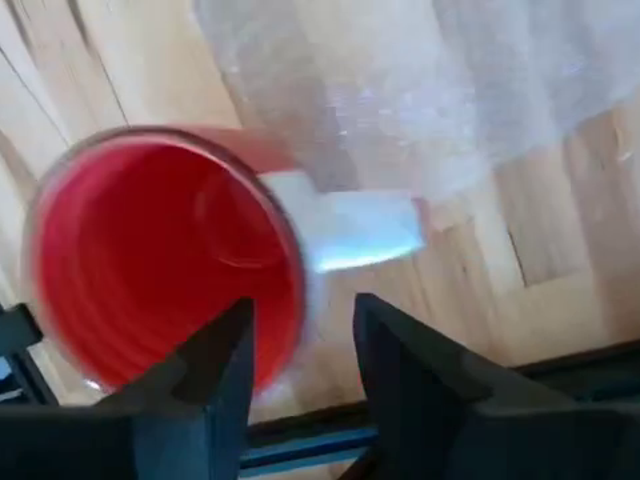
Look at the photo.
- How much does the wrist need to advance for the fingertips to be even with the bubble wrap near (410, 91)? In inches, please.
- 4.3in.
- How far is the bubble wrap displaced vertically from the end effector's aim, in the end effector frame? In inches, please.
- Up: 2.0in.
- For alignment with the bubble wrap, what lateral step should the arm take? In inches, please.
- Right: 2.0in.
